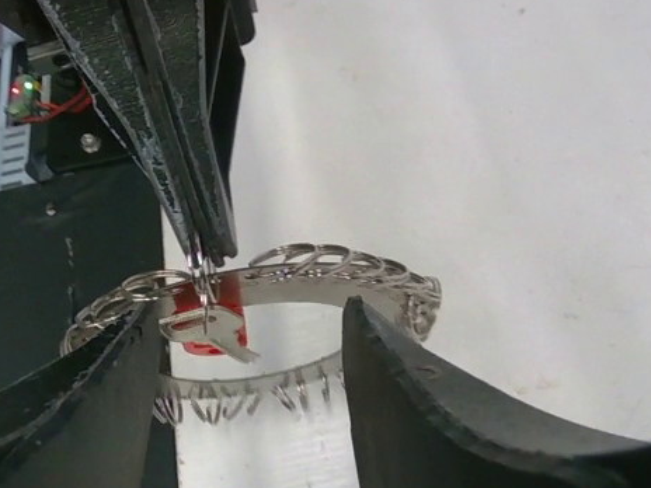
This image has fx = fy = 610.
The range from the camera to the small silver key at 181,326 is 18.8 cm.
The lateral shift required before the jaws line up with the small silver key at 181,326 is 2.1 cm left.
